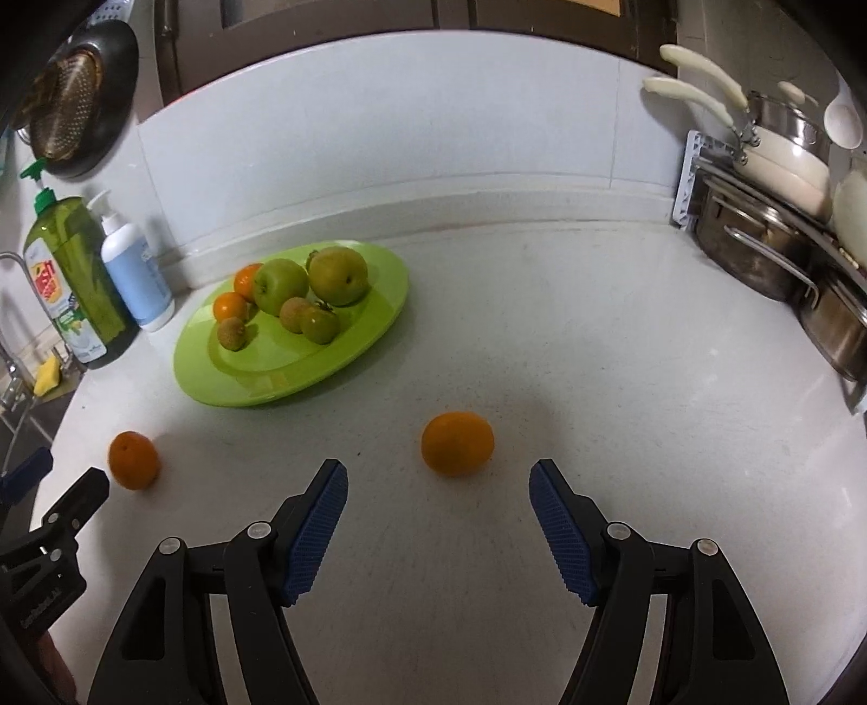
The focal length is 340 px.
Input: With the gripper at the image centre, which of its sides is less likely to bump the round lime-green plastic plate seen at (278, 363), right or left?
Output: Right
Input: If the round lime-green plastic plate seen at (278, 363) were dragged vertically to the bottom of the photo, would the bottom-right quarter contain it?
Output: No
